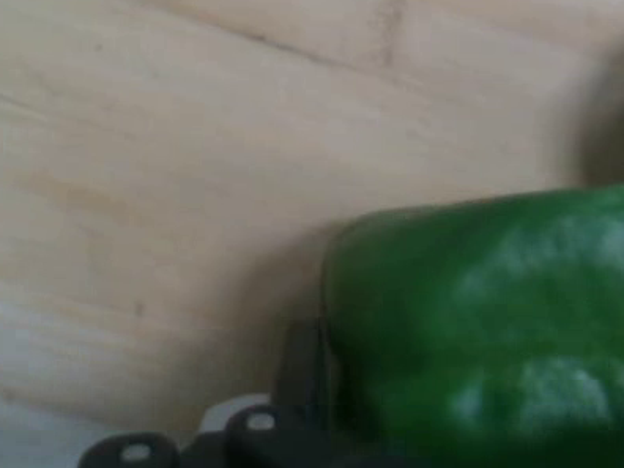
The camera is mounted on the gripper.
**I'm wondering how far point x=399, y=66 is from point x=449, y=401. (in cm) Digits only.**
10.3

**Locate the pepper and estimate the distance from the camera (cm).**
x=546, y=304, 16.2 centimeters

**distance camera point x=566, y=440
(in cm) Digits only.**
16.0

